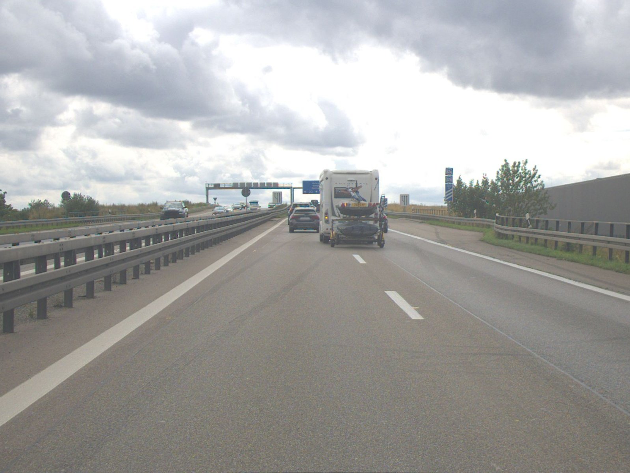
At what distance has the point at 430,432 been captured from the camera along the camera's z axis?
9127 millimetres

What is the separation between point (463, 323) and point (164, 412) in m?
8.13

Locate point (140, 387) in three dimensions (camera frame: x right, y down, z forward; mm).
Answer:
(-1457, 1247, 11269)

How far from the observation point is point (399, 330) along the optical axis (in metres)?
16.4

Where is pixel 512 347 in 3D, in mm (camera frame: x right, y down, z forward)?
(2136, 1191, 14568)

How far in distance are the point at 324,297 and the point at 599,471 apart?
14408 mm

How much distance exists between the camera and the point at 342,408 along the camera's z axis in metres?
10.2

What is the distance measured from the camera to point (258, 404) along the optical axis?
10.4 m

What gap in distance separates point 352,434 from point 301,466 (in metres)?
1.25

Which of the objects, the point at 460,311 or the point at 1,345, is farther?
the point at 460,311

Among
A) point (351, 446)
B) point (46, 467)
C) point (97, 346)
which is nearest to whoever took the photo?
point (46, 467)

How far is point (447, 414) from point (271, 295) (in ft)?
41.7

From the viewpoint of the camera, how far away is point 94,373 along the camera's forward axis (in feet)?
40.0

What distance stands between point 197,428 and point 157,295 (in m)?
13.1

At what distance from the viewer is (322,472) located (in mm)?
7734

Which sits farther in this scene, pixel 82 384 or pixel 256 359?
pixel 256 359

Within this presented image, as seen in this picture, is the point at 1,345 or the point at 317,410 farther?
the point at 1,345

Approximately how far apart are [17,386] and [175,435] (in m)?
2.89

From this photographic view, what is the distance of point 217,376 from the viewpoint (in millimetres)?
11978

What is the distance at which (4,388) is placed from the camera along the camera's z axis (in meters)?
11.2

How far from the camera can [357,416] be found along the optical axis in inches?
383

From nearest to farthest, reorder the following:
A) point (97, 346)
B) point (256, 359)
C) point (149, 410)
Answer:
point (149, 410) < point (256, 359) < point (97, 346)

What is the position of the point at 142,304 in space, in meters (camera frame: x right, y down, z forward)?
(-2.59, 1.02, 20.28)
